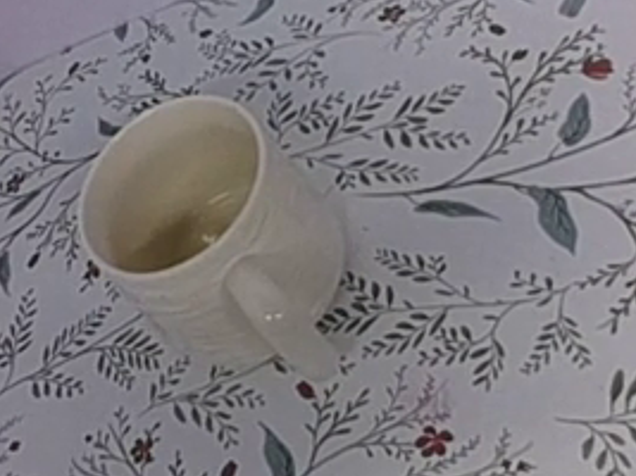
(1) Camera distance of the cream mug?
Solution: Roughly 39.1 cm
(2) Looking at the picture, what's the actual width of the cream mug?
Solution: Roughly 8.6 cm
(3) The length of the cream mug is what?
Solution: Roughly 13.8 cm
